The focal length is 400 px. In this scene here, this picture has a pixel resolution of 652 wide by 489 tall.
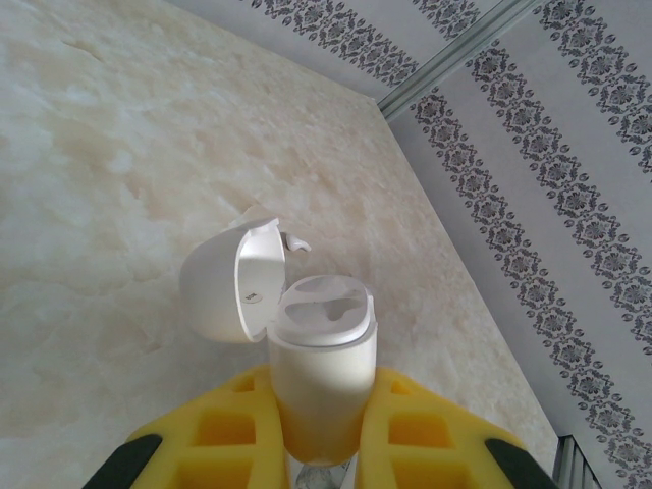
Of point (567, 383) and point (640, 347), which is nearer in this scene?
point (640, 347)

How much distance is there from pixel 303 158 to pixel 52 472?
0.38 metres

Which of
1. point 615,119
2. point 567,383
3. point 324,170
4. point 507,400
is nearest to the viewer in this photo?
point 324,170

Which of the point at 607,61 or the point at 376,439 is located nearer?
the point at 376,439

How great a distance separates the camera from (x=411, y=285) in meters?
0.53

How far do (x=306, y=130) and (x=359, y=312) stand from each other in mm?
477

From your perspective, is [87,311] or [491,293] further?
[491,293]

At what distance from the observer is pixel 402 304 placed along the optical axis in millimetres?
492

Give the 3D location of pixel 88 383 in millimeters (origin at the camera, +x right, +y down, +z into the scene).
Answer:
(-119, 70, 204)

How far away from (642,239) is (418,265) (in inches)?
15.23

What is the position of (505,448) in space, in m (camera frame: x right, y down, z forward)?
(0.029, 0.031, 0.061)

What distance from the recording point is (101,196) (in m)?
0.26

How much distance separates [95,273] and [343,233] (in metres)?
0.28

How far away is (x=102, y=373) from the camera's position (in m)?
0.21

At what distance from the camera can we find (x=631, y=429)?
2.193ft

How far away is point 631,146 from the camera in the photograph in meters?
0.64

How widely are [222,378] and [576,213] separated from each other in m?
0.68

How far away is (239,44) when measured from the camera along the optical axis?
1.649 feet

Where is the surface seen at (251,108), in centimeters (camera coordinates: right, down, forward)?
(-7.7, -15.7, 45.0)

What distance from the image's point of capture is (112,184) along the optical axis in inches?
10.64

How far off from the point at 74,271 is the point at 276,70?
41.7 centimetres

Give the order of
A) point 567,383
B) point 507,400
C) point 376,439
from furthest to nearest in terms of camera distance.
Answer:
1. point 567,383
2. point 507,400
3. point 376,439

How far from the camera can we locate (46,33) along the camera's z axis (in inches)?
11.41
